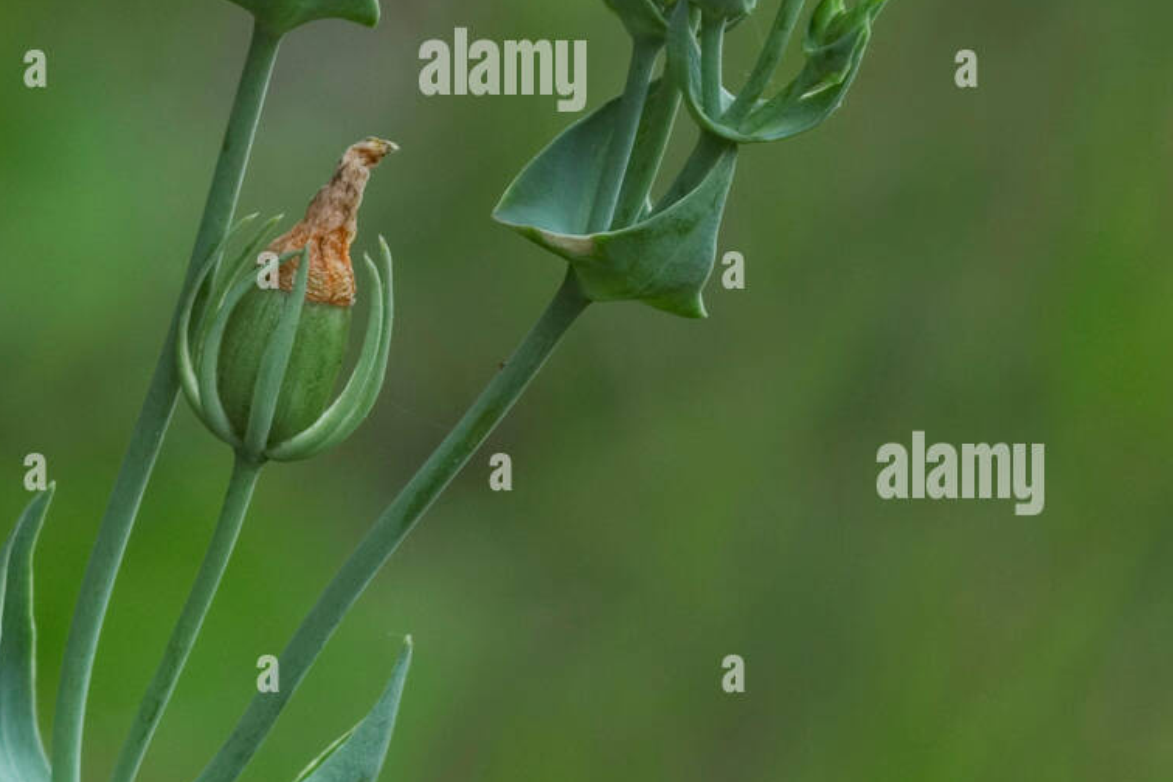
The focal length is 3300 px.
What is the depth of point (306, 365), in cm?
13.8
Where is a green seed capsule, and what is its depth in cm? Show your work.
Location: (281, 323)
Opposite edges: (225, 439), (371, 137)
Apparent size = √((371 − 225)² + (439 − 137)²) = 335 px
Actual size ≈ 1.4 cm
Depth = focal length × actual size / apparent size = 3300 × 1.4 / 335 = 13.8 cm
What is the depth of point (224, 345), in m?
0.139
